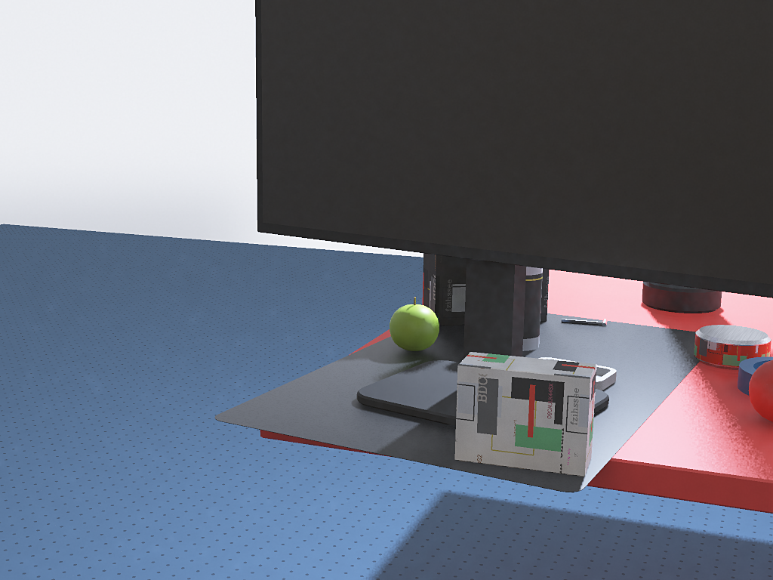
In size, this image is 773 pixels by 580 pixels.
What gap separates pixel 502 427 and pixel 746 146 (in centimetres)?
31.2

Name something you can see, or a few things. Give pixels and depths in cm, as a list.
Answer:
- box [525,412]: 88.1 cm
- can [730,345]: 119.7 cm

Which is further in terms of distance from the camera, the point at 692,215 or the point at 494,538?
the point at 494,538

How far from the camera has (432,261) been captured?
1387 millimetres

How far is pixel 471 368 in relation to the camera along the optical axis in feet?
2.915

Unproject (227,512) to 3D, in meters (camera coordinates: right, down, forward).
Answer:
(-0.376, 0.526, 2.482)

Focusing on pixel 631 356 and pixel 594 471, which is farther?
pixel 631 356

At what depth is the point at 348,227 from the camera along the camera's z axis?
112.8 cm

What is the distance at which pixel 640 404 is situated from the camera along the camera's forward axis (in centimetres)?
107.3

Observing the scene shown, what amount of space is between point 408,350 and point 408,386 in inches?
7.06

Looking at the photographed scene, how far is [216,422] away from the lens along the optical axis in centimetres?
311.2

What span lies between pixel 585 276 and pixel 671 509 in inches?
40.51

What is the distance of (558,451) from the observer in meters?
0.879

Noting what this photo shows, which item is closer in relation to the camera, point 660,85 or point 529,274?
point 660,85

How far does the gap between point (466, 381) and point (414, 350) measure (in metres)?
0.361

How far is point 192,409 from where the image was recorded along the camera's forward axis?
3.225m

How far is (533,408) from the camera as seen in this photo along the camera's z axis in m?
0.879

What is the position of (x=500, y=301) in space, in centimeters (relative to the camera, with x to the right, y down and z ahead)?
(11.4, 1.2, 104.8)
